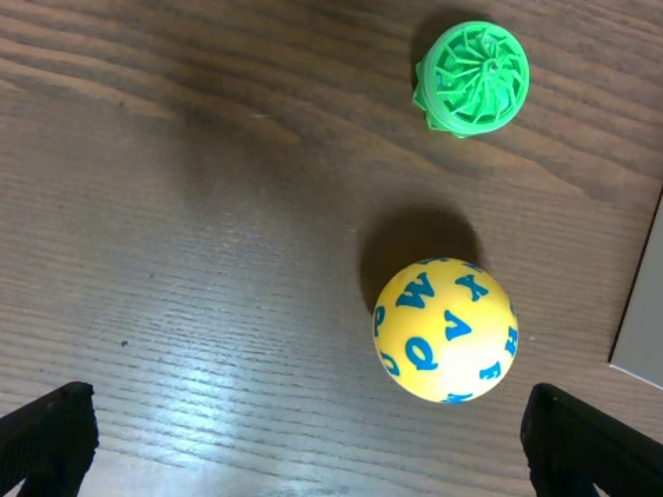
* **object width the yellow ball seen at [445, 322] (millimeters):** 61
